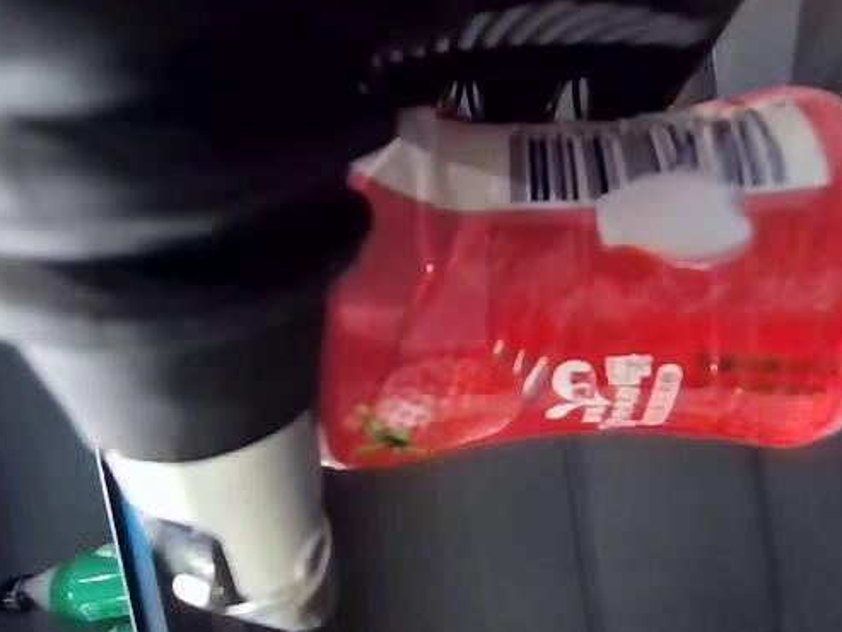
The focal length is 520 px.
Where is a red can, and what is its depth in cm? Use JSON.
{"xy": [682, 274], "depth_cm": 7.8}
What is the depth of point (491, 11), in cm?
6.9
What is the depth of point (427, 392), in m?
0.082
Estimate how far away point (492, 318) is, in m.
0.081
